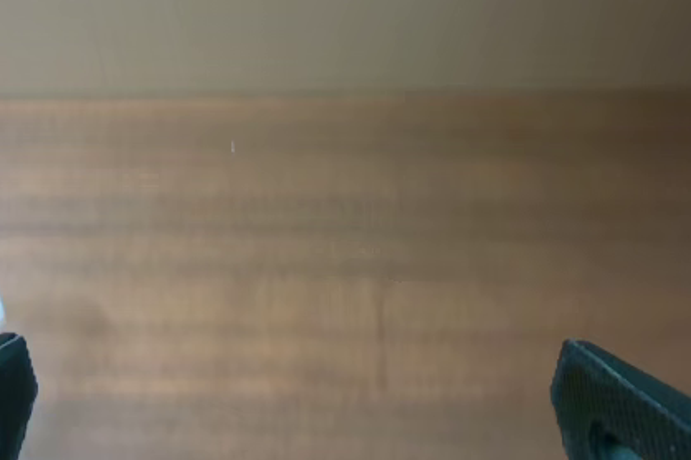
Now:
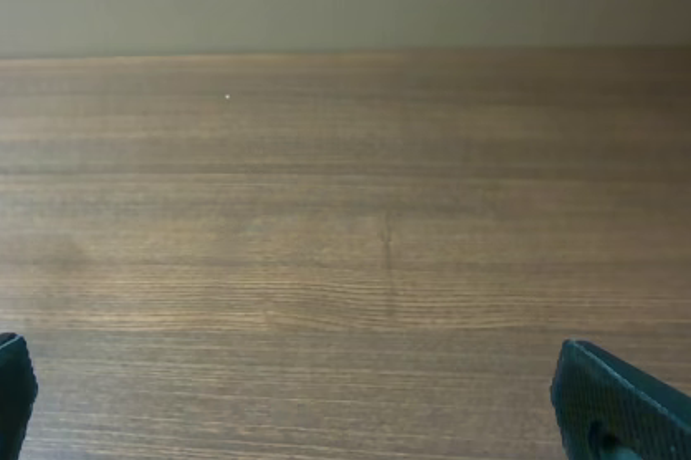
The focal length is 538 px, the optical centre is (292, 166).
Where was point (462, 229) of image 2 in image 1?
[450, 294]
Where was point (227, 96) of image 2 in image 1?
[233, 146]
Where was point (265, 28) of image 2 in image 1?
[268, 73]
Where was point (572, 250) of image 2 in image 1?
[550, 317]
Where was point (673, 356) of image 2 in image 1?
hidden
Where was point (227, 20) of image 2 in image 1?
[232, 66]
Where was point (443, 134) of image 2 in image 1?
[436, 190]
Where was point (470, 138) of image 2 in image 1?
[460, 194]
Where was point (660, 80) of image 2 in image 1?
[643, 129]
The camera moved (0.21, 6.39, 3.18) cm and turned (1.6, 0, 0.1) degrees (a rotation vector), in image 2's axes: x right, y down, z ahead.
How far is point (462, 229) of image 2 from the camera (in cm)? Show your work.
Same point in image 1: (450, 294)
Lens distortion: small
Without the rotation = (450, 294) rotated by (-1.6, 0, -0.1) degrees = (451, 310)
Disparity in y = 310 - 229 = 81 px
Pixels from centre = 310 - 166 = 144 px
Depth = (focal length · move down - pixels from centre · move ahead) / disparity = (538 · 6.39 - 144 · 3.18) / 81 = (3437.82 - 457.92) / 81 = 2979.9 / 81 = 36.8 cm
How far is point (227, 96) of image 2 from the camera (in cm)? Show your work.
Same point in image 1: (233, 146)
Lens distortion: small
Without the rotation = (233, 146) rotated by (-1.6, 0, -0.1) degrees = (233, 161)
Disparity in y = 161 - 96 = 65 px
Pixels from centre = 161 - 166 = -5 px
Depth = (focal length · move down - pixels from centre · move ahead) / disparity = (538 · 6.39 - (-5) · 3.18) / 65 = (3437.82 - (-15.9)) / 65 = 3453.72 / 65 = 53.1 cm
